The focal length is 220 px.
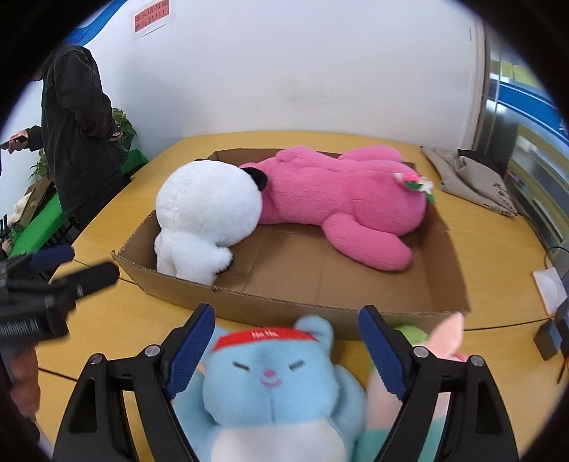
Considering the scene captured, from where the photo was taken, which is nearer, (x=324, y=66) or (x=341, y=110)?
(x=324, y=66)

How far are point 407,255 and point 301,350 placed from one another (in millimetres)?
219

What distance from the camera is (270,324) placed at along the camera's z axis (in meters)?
0.233

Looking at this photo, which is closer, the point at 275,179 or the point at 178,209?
the point at 178,209

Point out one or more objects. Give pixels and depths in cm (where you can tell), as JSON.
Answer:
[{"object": "shallow cardboard box", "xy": [270, 301], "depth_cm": 19.3}, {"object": "white plush", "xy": [207, 220], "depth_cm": 25.2}, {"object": "pink plush", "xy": [348, 205], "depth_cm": 30.8}, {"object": "dark jacket", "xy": [74, 121]}, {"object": "red headband", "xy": [264, 336], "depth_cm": 15.9}, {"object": "grey cloth bag", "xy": [473, 180]}]

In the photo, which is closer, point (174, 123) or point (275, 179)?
point (275, 179)

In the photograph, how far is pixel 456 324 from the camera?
0.449 feet

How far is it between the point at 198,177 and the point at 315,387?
0.847 ft

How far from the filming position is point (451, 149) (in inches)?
27.39

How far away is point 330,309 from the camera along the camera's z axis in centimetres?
18.2

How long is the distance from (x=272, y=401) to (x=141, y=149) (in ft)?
4.450

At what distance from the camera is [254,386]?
0.128 meters

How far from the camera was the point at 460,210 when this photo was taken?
415mm

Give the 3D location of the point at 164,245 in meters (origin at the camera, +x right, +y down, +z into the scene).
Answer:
(-0.164, 0.000, 0.265)

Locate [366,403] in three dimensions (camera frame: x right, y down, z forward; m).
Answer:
(0.072, 0.141, 0.148)

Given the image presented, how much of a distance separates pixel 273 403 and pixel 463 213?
1.854 feet

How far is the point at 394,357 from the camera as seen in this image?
6.8cm

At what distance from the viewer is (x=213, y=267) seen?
0.262 meters
